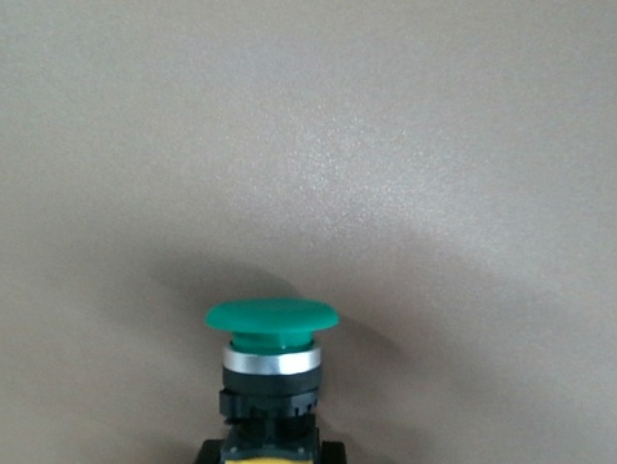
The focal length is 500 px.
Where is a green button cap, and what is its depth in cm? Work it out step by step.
Location: (263, 325)
Endpoints: (209, 326), (332, 326)
Span in the image = 332 - 209 = 123 px
Physical span ≈ 3.4 cm
Distance = focal length × physical span / span in the image = 500 × 3.4 / 123 = 13.8 cm
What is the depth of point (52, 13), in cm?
16.4
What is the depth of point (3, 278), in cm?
17.5
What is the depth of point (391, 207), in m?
0.161
